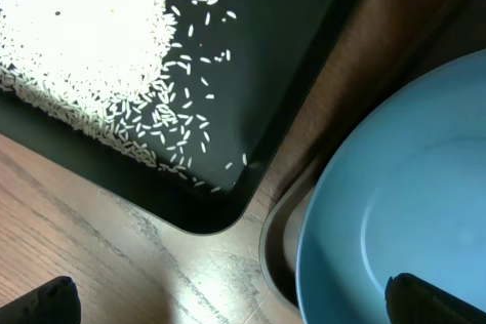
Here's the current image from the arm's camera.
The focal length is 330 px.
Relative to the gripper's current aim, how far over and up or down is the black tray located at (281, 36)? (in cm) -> right: 2.9 cm; up: 6.1 cm
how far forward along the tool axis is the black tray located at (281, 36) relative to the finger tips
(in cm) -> 12.9 cm
